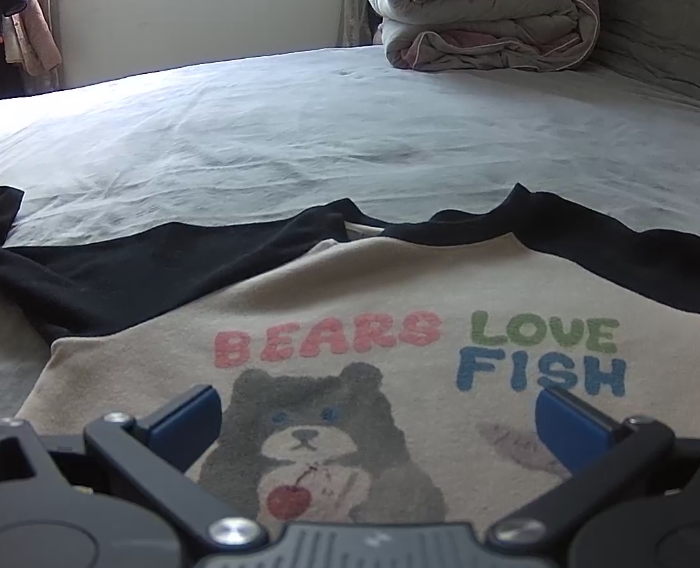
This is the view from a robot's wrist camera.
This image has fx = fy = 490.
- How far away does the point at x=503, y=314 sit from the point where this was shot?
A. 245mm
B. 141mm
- A
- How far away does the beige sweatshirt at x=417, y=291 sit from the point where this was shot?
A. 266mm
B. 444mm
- A
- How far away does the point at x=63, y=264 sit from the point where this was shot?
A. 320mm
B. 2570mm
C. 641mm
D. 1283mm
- A
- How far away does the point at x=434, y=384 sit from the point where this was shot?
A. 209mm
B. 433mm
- A
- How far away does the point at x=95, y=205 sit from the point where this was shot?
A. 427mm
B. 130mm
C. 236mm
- A
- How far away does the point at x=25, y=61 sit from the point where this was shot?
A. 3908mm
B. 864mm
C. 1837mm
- C
